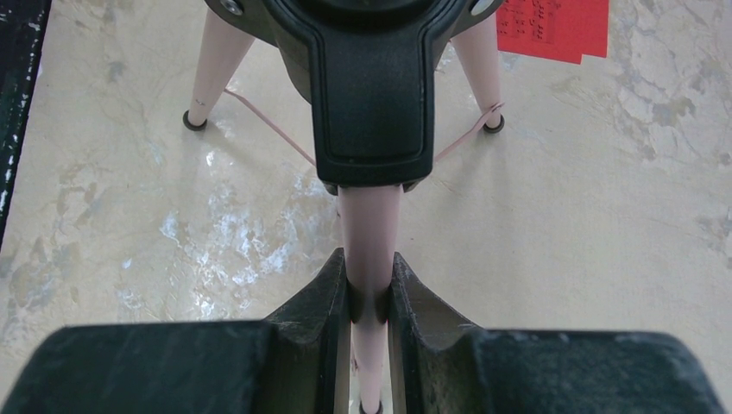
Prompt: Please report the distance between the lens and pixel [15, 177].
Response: 13.1 inches.

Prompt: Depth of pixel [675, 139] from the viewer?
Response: 14.8 inches.

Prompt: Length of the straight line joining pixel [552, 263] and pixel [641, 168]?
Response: 5.3 inches.

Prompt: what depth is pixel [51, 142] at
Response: 13.4 inches.

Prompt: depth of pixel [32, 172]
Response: 13.2 inches.

